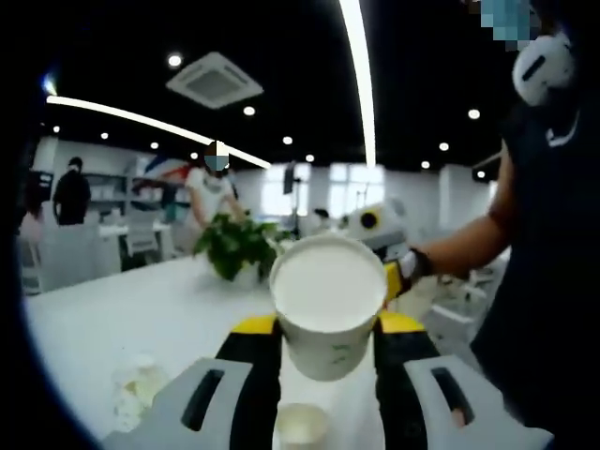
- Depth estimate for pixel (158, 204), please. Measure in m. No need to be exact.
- I'd estimate 3.76 metres.
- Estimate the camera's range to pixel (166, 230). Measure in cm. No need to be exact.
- The camera is 217 centimetres from pixel (166, 230).
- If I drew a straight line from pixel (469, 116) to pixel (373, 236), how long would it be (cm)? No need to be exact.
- Close to 372 centimetres.
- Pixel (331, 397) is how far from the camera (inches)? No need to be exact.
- Approximately 11 inches.
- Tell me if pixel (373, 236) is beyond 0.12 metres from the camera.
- Yes.
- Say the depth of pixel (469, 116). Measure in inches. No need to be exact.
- Its depth is about 89 inches.
